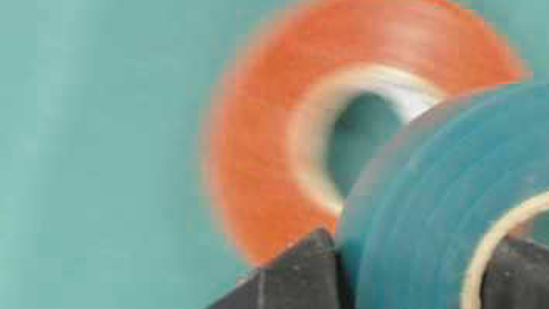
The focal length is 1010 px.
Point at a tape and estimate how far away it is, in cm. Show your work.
Location: (407, 45)
Endpoints: (212, 198), (454, 3)
Apparent span = sqrt((454 - 212)**2 + (198 - 3)**2) = 311 px
Actual span ~ 7.1 cm
Depth = focal length * actual span / apparent span = 1010 * 7.1 / 311 = 23.1 cm
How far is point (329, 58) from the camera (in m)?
0.227
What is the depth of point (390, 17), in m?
0.228
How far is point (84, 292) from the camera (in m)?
0.235
